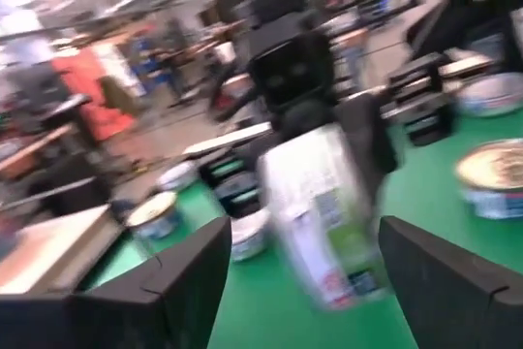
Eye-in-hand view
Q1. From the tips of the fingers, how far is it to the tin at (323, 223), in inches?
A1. 0.3 in.

